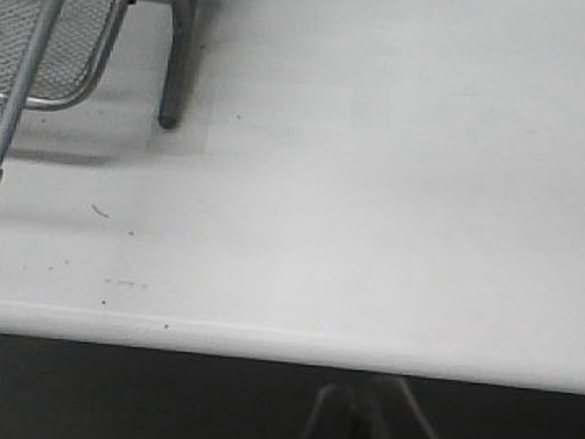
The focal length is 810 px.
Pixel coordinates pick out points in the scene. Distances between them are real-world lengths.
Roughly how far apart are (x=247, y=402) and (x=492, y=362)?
0.643 metres

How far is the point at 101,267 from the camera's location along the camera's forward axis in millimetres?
395

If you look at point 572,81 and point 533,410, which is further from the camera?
point 533,410

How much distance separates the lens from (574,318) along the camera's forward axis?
0.374 m

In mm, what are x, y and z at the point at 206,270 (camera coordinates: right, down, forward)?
(-41, 24, 393)

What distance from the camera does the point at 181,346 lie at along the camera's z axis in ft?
1.249

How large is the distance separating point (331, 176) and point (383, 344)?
94 millimetres

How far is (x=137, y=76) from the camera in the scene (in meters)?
0.450

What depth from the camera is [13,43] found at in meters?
0.432

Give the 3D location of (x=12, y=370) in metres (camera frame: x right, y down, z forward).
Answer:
(-0.334, 0.181, 1.004)

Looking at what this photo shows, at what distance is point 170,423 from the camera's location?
1.098 m

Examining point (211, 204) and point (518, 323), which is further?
point (211, 204)

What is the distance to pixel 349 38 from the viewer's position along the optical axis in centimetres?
46.1

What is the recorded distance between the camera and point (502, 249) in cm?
39.3

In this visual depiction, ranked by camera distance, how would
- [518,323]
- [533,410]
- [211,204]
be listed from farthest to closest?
[533,410]
[211,204]
[518,323]

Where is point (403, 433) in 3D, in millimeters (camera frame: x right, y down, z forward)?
(13, 25, 94)

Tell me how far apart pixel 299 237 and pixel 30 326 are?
13.1cm

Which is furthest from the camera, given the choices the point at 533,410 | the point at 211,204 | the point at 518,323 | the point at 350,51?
the point at 533,410

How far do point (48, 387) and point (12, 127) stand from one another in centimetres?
80.0

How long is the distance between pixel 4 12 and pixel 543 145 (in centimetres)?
30.0

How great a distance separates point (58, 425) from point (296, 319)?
832 millimetres

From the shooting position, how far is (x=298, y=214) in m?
0.406

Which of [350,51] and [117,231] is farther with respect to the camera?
[350,51]
